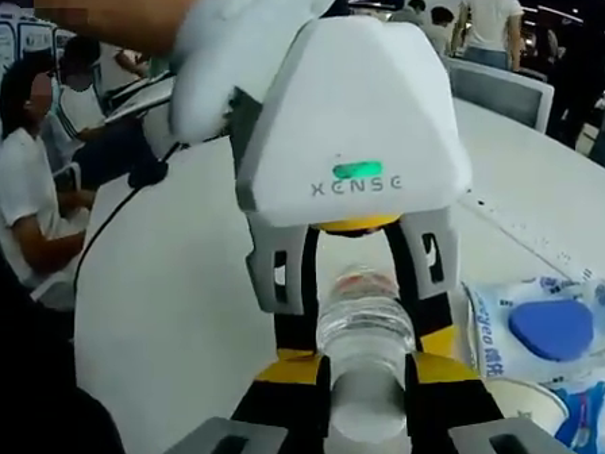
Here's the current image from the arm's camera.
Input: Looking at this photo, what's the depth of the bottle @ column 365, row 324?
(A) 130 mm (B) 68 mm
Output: A
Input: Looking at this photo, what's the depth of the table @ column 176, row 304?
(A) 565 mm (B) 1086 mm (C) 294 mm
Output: C
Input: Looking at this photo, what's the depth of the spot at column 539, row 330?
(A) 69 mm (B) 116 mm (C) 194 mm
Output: C
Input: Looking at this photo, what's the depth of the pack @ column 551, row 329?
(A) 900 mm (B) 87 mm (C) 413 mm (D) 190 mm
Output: D
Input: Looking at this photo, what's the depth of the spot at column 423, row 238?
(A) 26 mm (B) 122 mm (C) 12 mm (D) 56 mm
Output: B
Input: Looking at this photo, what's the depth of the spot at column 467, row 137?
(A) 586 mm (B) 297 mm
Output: A
